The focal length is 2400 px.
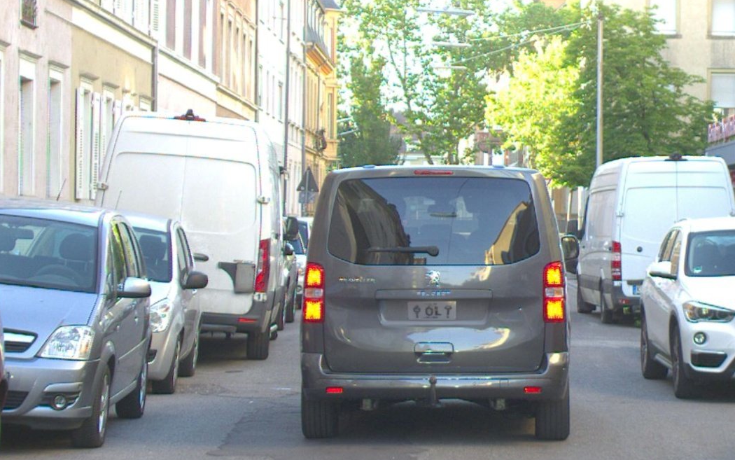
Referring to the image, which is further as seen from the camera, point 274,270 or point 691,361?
point 274,270

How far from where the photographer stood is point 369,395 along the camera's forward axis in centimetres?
1555

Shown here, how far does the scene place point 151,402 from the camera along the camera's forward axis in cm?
1850

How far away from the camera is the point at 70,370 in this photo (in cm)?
1558

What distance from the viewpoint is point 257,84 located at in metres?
68.3

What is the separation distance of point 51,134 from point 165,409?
16585 mm

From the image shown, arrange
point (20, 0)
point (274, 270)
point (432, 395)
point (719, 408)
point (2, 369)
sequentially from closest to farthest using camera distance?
point (2, 369), point (432, 395), point (719, 408), point (274, 270), point (20, 0)

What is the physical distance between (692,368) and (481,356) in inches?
249

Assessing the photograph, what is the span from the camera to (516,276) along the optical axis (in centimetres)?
1558

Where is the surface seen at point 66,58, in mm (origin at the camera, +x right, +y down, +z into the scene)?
(-4553, -2574, 36484)

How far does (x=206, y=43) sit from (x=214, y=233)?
30.2 m

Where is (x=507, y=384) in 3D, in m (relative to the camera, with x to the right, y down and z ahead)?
(0.91, 1.00, 15.54)

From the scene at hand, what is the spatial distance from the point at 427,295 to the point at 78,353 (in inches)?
91.3

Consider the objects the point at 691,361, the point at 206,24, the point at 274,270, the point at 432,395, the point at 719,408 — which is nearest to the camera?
the point at 432,395

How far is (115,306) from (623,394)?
22.8 feet

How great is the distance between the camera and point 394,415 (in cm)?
1614

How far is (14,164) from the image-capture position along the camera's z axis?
33209mm

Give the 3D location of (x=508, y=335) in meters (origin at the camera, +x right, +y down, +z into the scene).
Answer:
(0.92, 0.68, 15.59)

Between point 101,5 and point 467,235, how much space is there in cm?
2482

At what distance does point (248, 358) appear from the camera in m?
27.0

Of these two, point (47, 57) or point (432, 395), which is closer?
point (432, 395)

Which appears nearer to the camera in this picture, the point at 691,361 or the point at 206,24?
the point at 691,361

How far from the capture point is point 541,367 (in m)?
15.5
